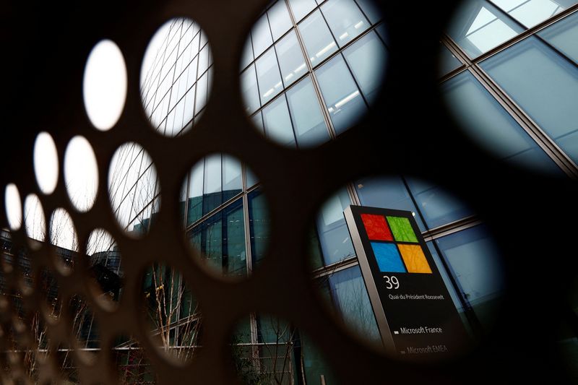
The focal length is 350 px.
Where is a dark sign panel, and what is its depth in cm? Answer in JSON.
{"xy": [404, 285], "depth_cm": 293.0}
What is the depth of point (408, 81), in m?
0.868
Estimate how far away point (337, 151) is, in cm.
88.5
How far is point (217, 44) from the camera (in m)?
1.018
